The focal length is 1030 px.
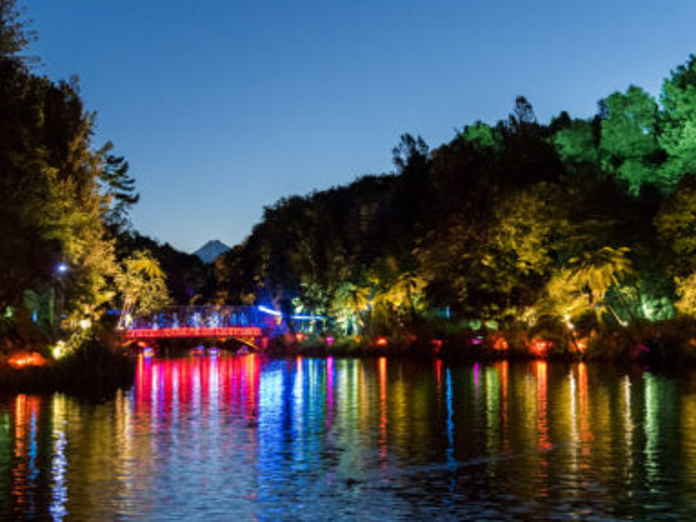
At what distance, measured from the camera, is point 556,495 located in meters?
21.9

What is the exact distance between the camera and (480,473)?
25.0 meters

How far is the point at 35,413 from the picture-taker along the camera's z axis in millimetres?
40358

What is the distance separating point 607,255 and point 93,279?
37310mm

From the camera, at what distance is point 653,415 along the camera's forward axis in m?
37.6

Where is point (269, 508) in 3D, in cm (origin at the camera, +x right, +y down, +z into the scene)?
(-158, 498, 2074)

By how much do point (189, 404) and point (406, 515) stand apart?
2746cm

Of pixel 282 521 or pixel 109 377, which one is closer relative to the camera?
pixel 282 521

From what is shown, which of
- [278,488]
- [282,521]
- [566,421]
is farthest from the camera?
[566,421]

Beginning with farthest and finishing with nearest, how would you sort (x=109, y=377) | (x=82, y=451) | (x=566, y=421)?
(x=109, y=377) → (x=566, y=421) → (x=82, y=451)

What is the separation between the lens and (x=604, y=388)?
51246 mm

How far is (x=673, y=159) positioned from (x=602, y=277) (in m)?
11.8

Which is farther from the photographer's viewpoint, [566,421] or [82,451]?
[566,421]

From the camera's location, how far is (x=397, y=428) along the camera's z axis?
3501cm

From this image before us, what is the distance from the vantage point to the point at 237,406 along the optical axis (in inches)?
1786

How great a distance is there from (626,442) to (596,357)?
47.1m

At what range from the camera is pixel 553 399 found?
45481mm

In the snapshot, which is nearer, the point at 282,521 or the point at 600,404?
the point at 282,521

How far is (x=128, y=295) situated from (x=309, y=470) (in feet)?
181

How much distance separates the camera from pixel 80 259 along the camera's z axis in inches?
2418

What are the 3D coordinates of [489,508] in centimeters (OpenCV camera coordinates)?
(283, 494, 2066)

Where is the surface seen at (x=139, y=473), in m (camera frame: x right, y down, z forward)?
(-5.14, 5.22, 25.23)

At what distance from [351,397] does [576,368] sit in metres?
24.6
